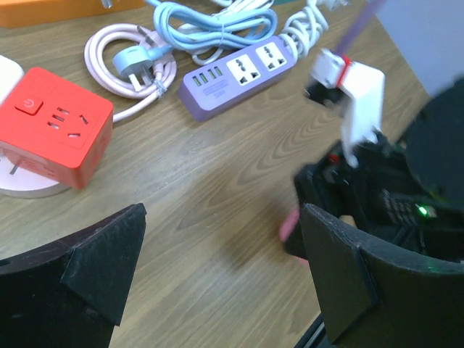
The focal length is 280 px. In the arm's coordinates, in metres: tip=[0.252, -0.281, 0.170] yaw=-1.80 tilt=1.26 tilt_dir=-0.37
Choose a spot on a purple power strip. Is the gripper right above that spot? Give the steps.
Purple power strip: pixel (210, 90)
Going straight down, the gripper lands at: (165, 243)
Error right in the picture ≈ 0.030 m
Error up in the picture ≈ 0.165 m
Picture right, in the arm's axes = (cos(yaw), sin(yaw)) = (cos(-1.80), sin(-1.80)) = (-0.227, -0.974)
Picture up, in the arm's axes = (-sin(yaw), cos(yaw)) = (0.974, -0.227)
Move = error right · picture right + error up · picture up = 0.030 · (-0.227, -0.974) + 0.165 · (0.974, -0.227) = (0.154, -0.067) m
Target = tip + move = (0.252, -0.281) + (0.154, -0.067) = (0.406, -0.348) m
Distance to move = √(0.154² + (-0.067)²) = 0.168 m
Lined up (within 0.02 m)? 0.168 ≥ 0.02, so no
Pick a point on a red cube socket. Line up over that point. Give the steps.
Red cube socket: pixel (56, 125)
Going straight down, the gripper lands at: (165, 243)
Error right in the picture ≈ -0.096 m
Error up in the picture ≈ 0.064 m
Picture right, in the arm's axes = (cos(yaw), sin(yaw)) = (cos(-1.80), sin(-1.80)) = (-0.227, -0.974)
Picture up, in the arm's axes = (-sin(yaw), cos(yaw)) = (0.974, -0.227)
Move = error right · picture right + error up · picture up = -0.096 · (-0.227, -0.974) + 0.064 · (0.974, -0.227) = (0.084, 0.079) m
Target = tip + move = (0.252, -0.281) + (0.084, 0.079) = (0.336, -0.202) m
Distance to move = √(0.084² + 0.079²) = 0.115 m
Already lined up (within 0.02 m)? 0.115 ≥ 0.02, so no
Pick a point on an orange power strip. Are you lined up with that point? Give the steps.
Orange power strip: pixel (18, 14)
Going straight down, the gripper lands at: (165, 243)
Error right in the picture ≈ -0.161 m
Error up in the picture ≈ 0.205 m
Picture right, in the arm's axes = (cos(yaw), sin(yaw)) = (cos(-1.80), sin(-1.80)) = (-0.227, -0.974)
Picture up, in the arm's axes = (-sin(yaw), cos(yaw)) = (0.974, -0.227)
Move = error right · picture right + error up · picture up = -0.161 · (-0.227, -0.974) + 0.205 · (0.974, -0.227) = (0.236, 0.110) m
Target = tip + move = (0.252, -0.281) + (0.236, 0.110) = (0.488, -0.171) m
Distance to move = √(0.236² + 0.110²) = 0.260 m
Lined up (within 0.02 m)? 0.260 ≥ 0.02, so no
